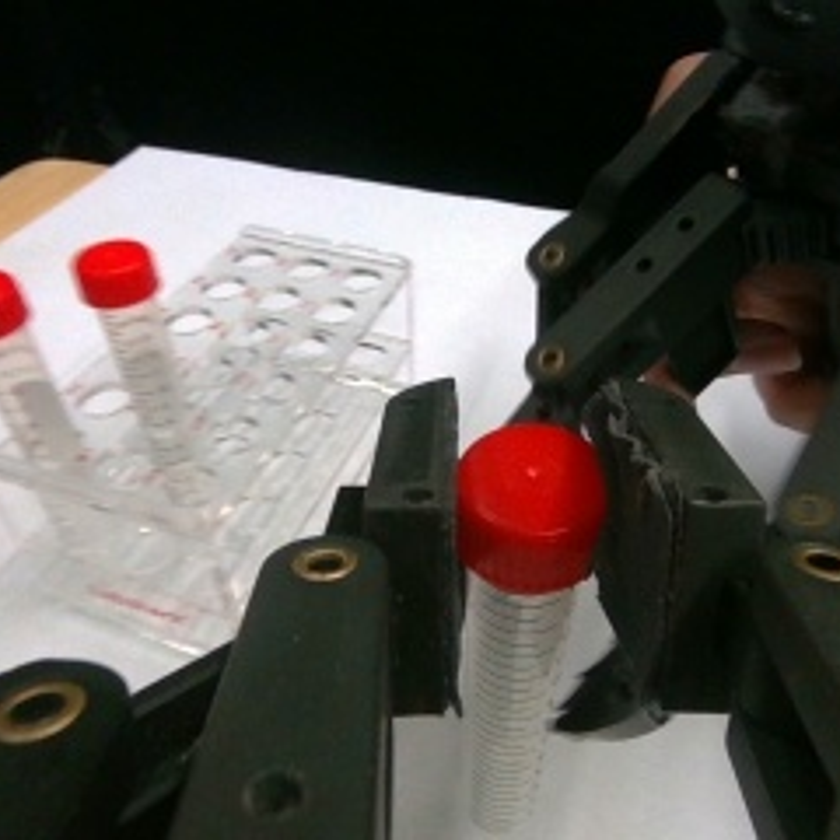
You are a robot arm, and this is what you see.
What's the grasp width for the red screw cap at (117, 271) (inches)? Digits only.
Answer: 0.8
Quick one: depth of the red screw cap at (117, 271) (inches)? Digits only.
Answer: 7.9
